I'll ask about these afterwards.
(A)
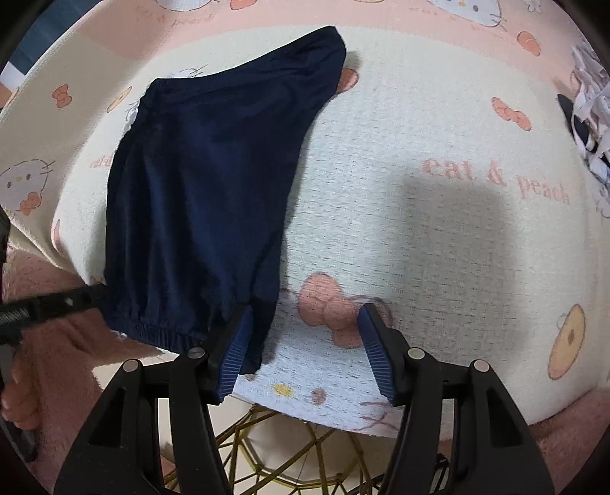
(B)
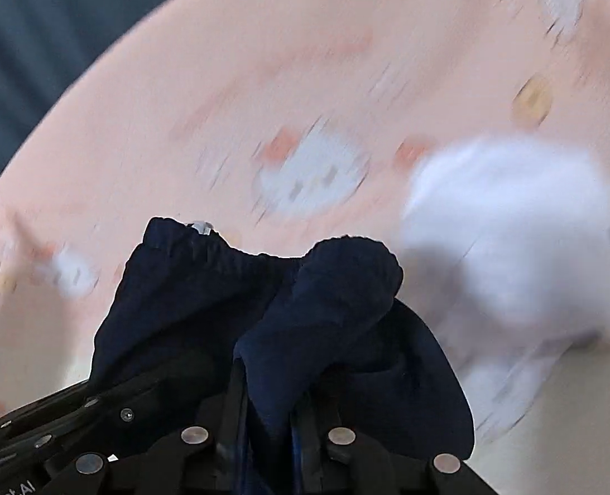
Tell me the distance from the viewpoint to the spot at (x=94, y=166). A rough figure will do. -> 20 inches from the camera.
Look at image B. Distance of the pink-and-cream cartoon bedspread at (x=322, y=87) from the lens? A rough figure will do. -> Close to 17 inches.
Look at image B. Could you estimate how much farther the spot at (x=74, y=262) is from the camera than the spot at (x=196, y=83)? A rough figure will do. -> by 8 inches
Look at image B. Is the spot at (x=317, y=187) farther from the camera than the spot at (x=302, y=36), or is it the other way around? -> The spot at (x=317, y=187), I'd say.
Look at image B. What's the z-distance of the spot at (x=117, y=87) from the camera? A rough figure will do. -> 17 inches from the camera.
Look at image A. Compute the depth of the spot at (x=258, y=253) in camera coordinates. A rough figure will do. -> I'd say 6 inches.
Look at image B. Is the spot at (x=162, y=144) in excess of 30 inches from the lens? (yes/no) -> no
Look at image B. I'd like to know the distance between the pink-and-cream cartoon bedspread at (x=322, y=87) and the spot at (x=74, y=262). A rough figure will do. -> Looks like 24 inches.
